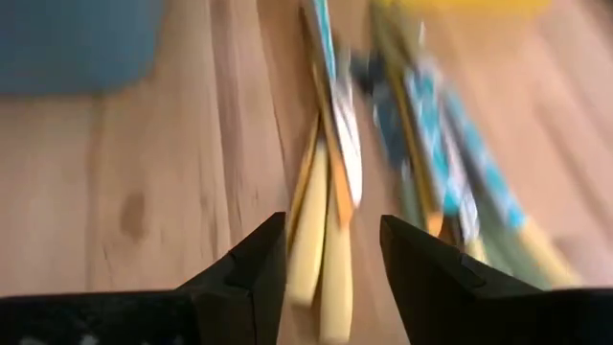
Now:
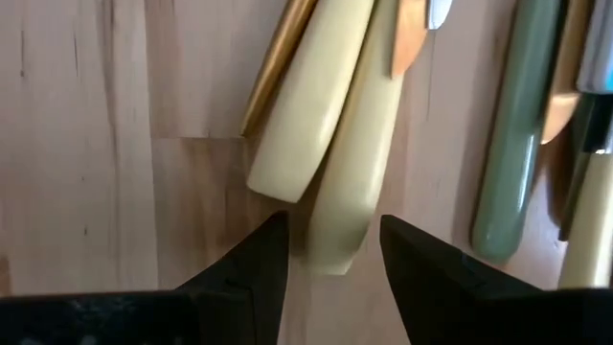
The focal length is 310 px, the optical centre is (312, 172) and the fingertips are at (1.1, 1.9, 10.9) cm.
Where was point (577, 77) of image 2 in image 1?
[431, 202]
